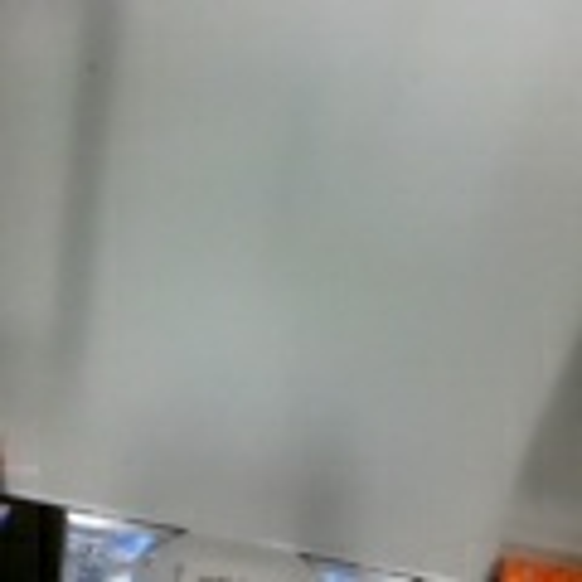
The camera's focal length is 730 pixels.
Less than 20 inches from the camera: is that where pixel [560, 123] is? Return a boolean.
true

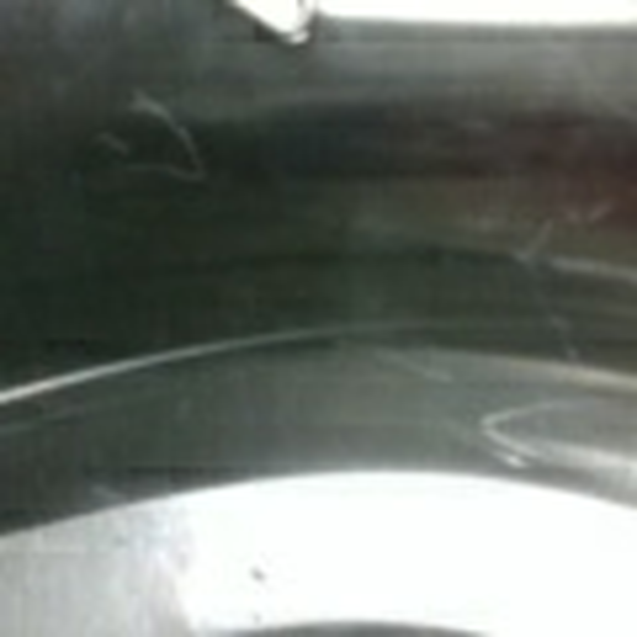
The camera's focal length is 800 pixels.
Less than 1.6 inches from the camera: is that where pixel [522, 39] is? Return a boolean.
false

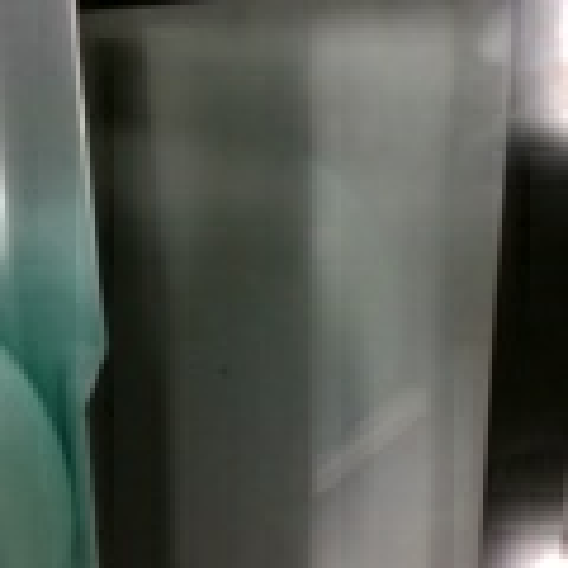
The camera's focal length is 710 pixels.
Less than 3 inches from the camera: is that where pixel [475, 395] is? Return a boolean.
false

